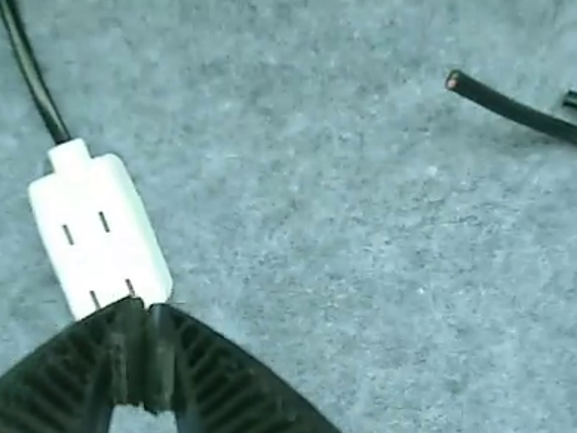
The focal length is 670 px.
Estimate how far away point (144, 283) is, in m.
0.193
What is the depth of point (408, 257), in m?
0.208
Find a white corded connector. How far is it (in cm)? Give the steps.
Location: (95, 229)
Endpoints: (47, 248), (145, 210)
Span in the image = sqrt((145 - 47)**2 + (248 - 210)**2) = 105 px
Real span ~ 3.1 cm
Depth = focal length * real span / span in the image = 670 * 3.1 / 105 = 19.8 cm
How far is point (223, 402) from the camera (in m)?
0.100
